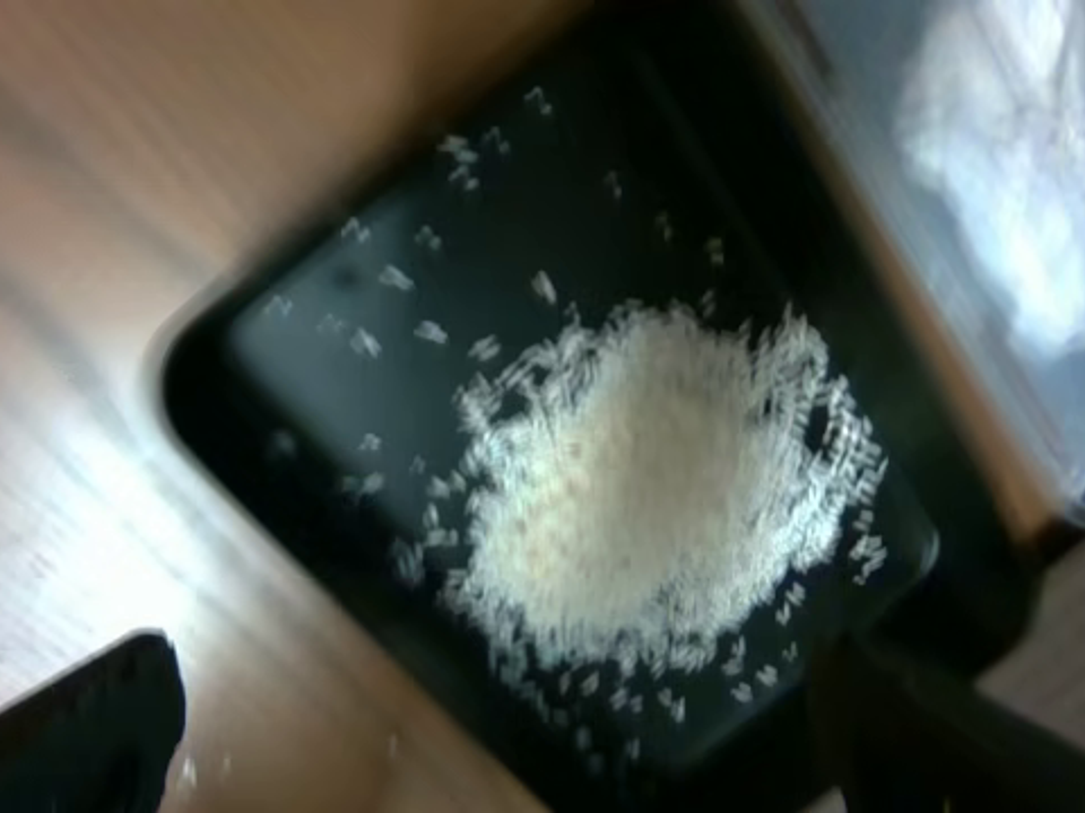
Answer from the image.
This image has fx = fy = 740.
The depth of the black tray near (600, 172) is 23.8 cm.
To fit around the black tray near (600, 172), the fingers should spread 21.7 cm.
